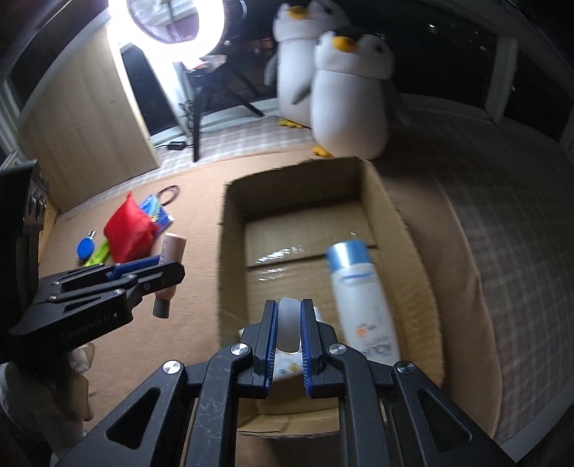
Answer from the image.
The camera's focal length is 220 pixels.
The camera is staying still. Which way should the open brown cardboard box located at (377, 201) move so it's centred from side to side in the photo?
Left.
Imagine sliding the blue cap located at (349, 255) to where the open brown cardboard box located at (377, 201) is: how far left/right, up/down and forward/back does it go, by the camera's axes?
1 in to the right; 2 in up; 1 in forward.
